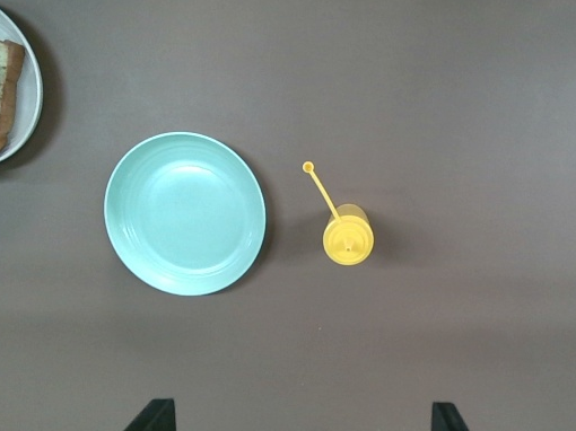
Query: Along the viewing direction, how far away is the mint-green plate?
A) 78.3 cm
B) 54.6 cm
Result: B
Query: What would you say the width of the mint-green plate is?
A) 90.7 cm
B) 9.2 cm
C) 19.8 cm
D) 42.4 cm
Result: C
